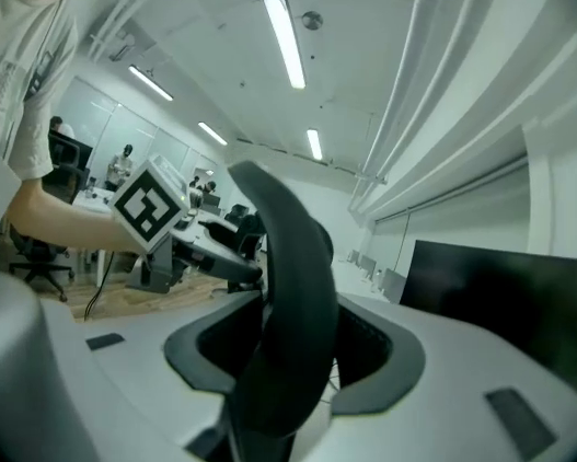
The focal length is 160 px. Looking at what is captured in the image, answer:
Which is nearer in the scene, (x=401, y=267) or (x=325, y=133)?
(x=401, y=267)

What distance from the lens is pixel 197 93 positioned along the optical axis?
10.815 ft

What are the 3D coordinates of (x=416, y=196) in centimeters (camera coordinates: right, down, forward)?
(140.9, -35.0, 151.9)

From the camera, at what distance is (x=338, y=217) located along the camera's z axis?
4.462m

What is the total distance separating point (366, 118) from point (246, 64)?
227.7cm

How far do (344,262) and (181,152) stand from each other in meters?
5.206

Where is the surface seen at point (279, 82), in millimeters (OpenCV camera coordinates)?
(-158, -2561, 2213)

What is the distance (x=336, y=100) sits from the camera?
7.088 ft

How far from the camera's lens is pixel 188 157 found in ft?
14.152

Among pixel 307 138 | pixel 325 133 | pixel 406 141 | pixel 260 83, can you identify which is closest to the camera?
pixel 406 141

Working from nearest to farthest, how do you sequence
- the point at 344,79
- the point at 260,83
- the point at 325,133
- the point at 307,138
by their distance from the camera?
the point at 344,79 → the point at 260,83 → the point at 325,133 → the point at 307,138

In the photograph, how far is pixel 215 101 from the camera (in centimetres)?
341.8

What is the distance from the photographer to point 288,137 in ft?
13.505

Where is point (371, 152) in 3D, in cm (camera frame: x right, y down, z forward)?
(79.5, -73.1, 136.2)

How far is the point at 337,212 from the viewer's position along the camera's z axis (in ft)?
14.699

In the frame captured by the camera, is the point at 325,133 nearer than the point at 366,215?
Yes

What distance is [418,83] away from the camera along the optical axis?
117.4 cm

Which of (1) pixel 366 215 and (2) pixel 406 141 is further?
(1) pixel 366 215

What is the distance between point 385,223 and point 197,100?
19.328 feet

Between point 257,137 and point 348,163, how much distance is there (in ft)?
9.983

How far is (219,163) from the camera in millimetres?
5315

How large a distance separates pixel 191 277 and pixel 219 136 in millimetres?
4055

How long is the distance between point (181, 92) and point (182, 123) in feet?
2.870
